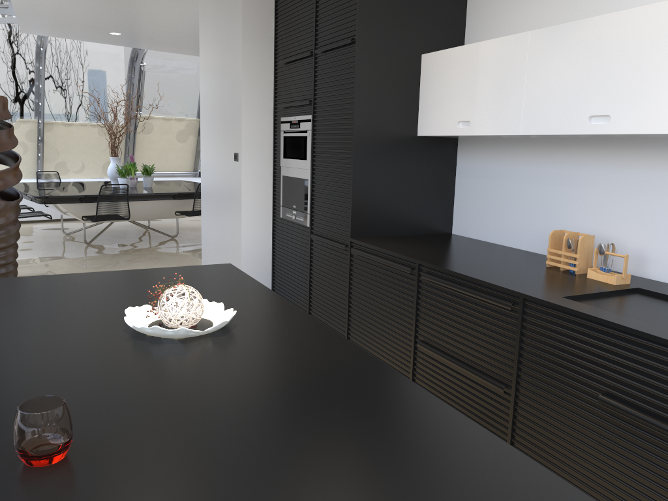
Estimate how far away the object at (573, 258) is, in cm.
285.1
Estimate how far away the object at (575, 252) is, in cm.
284.4
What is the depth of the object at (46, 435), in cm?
104.5
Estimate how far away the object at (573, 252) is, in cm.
290.5
